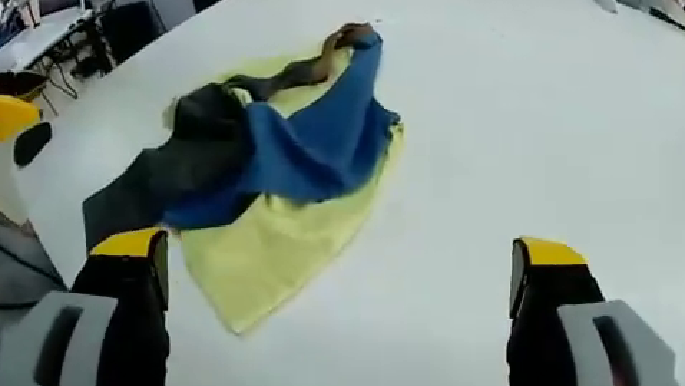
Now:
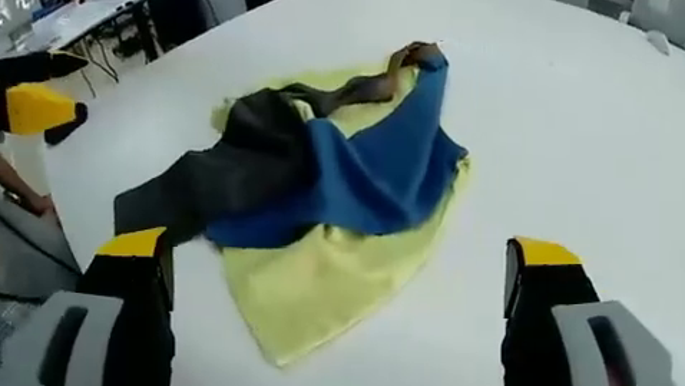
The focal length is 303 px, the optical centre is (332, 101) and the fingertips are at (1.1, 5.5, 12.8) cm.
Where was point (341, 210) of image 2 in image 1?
[282, 183]
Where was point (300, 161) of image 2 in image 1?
[241, 142]
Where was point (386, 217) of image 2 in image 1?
[324, 185]
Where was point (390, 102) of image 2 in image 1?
[326, 82]
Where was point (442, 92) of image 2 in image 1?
[375, 67]
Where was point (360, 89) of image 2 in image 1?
[296, 73]
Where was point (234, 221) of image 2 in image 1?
[187, 206]
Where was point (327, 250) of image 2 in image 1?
[270, 219]
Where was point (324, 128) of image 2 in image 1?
[262, 110]
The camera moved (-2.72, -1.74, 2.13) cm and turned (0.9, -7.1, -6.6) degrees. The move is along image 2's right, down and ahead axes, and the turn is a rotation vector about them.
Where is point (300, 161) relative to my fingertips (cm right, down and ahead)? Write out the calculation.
Same point in image 1: (241, 142)
Lens distortion: too large to triangulate
Estimated depth ≈ 26.5 cm
Right of the camera ≈ -2.9 cm
Down from the camera ≈ 5.4 cm
From the fingertips = (right, down, depth) − fingertips = (-2.9, 5.4, 26.5) − (1.1, 5.5, 12.8) = (-4.0, -0.1, 13.7) cm
Between the fingers? no
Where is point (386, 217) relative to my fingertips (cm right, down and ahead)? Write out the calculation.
Same point in image 1: (324, 185)
Lens distortion: too large to triangulate
Estimated depth ≈ 22.2 cm
Right of the camera ≈ 4.2 cm
Down from the camera ≈ 9.1 cm
From the fingertips = (right, down, depth) − fingertips = (4.2, 9.1, 22.2) − (1.1, 5.5, 12.8) = (3.1, 3.6, 9.4) cm
Between the fingers? no
